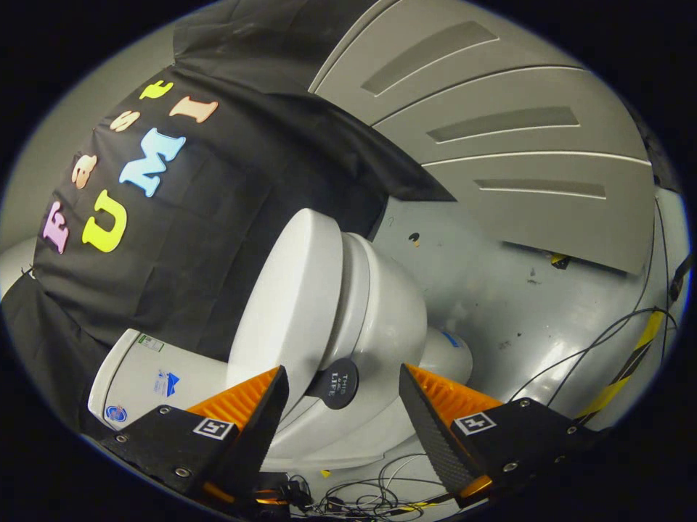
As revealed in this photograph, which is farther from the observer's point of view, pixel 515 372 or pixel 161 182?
pixel 161 182

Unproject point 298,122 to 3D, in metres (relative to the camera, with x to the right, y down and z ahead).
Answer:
(-0.270, -0.868, 1.032)

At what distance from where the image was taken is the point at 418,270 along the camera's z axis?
0.880 meters

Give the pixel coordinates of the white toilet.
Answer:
(375, 326)

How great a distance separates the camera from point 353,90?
23.4cm

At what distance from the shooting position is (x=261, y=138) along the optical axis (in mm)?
1080

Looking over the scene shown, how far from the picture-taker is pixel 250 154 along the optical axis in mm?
1077

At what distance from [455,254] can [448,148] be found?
1.812 feet

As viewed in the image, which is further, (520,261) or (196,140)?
(196,140)

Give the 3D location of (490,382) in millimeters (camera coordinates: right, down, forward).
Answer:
(360, 349, 427)

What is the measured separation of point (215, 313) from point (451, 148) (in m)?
1.337

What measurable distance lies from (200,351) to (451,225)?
152.4 cm

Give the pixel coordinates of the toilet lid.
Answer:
[288,304]

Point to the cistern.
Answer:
(154, 377)

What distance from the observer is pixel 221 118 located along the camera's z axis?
0.945 m

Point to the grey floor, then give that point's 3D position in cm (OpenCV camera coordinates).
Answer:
(512, 304), at (44.2, 13.3, 50.3)

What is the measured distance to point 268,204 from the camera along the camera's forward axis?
1.163 meters

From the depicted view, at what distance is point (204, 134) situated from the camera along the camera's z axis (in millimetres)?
931

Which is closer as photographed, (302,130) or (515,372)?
(515,372)

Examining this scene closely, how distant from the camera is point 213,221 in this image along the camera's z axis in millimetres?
1067

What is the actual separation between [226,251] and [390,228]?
88.2cm
